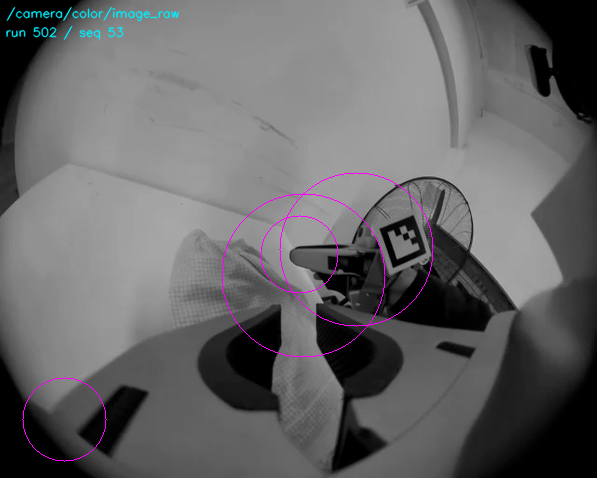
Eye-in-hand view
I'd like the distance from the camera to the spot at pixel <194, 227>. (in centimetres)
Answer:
30.2
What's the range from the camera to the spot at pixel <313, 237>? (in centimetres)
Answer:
74.9
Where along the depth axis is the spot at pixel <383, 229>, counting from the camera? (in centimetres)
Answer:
15.4
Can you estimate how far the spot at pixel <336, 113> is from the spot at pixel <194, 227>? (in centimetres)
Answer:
56.3
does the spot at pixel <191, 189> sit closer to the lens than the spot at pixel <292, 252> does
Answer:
nope
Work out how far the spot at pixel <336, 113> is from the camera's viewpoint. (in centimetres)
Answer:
37.8
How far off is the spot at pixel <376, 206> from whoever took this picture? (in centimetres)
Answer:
58.4
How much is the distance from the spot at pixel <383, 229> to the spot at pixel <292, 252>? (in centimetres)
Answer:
13.6
